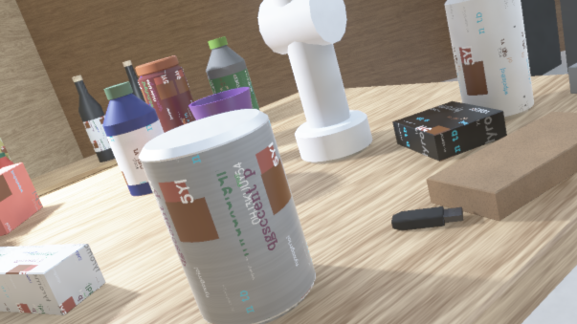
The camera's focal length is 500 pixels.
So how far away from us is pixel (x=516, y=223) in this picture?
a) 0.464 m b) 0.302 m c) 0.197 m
b
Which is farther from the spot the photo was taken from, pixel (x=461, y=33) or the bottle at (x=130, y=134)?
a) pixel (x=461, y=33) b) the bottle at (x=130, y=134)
b
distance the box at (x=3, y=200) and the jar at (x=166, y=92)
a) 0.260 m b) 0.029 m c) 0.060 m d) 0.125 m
a
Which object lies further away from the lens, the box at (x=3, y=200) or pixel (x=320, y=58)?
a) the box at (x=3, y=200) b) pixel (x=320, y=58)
a
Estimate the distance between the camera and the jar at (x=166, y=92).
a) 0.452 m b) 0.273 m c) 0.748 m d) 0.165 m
c
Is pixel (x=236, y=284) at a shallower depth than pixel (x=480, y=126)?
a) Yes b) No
a
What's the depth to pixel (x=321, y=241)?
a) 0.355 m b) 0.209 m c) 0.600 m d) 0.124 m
a
